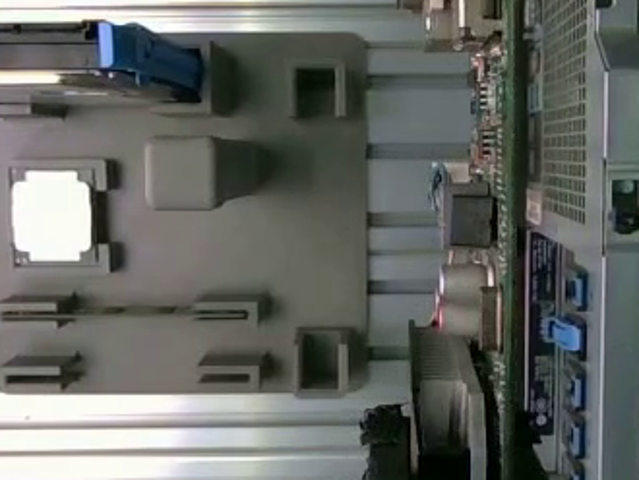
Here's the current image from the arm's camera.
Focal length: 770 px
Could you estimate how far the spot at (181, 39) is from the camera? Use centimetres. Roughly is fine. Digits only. 40
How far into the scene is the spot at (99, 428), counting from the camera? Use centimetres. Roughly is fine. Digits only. 48
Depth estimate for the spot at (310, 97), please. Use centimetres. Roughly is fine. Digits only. 41
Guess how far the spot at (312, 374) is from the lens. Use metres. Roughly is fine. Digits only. 0.43
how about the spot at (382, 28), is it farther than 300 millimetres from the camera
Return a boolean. true
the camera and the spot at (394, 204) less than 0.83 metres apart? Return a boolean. true
